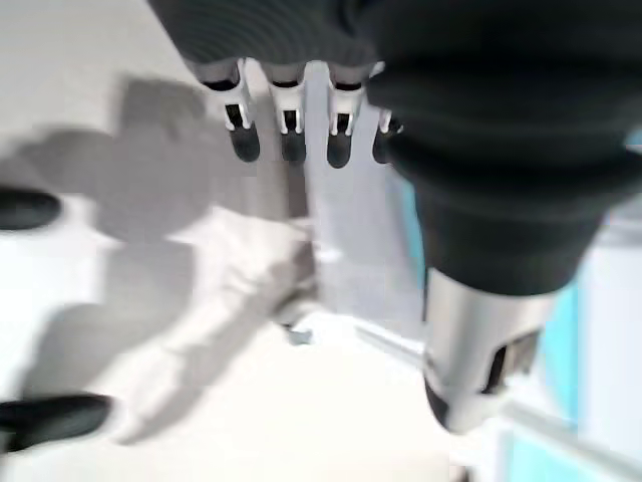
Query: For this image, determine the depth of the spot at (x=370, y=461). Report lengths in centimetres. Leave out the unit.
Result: 68.4
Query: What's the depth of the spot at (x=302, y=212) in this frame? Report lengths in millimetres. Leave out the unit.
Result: 584
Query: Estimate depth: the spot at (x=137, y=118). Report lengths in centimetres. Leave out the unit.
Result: 46.1
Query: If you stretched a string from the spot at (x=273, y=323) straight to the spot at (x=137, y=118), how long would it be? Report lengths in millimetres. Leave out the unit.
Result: 386
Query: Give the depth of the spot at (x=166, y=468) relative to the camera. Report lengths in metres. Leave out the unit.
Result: 0.488
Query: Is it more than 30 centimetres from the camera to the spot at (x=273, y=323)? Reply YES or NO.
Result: YES
